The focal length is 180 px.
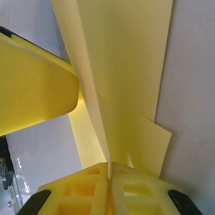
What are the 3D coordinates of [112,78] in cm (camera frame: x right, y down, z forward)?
(0.2, -1.5, 9.3)

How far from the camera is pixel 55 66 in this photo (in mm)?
67

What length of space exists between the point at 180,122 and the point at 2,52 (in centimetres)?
6.8

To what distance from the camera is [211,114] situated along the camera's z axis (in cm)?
6.2

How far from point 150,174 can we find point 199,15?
0.229 feet

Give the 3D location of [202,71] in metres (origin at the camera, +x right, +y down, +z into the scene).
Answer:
(0.035, -0.013, 0.064)

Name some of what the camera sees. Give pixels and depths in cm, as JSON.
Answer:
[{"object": "paper plane", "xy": [122, 58], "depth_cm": 8.7}]

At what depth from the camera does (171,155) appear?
0.247 ft

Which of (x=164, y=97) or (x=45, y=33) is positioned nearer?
(x=164, y=97)

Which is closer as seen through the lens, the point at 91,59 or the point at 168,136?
the point at 168,136

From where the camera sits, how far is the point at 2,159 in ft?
1.155

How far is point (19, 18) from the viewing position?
0.250 meters

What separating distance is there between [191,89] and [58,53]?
0.123 meters

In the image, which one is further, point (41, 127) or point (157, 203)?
point (41, 127)

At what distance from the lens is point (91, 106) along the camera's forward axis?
0.111 metres

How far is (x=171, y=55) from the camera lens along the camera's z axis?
7.3 cm

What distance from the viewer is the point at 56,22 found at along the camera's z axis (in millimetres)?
156

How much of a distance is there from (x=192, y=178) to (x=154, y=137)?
22 mm
